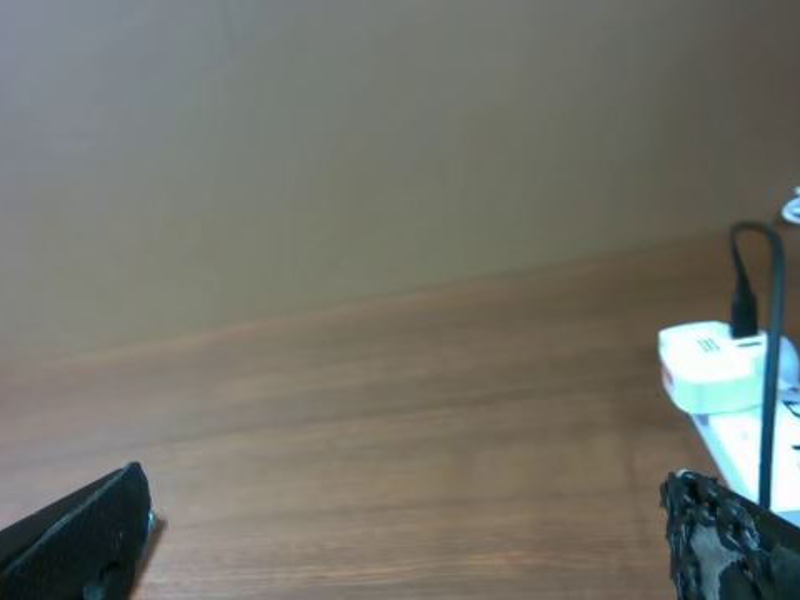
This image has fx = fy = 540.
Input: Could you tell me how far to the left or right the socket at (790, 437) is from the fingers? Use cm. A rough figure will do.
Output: 20 cm to the right
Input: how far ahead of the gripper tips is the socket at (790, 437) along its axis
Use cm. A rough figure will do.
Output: 16 cm
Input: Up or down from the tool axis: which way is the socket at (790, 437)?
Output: down
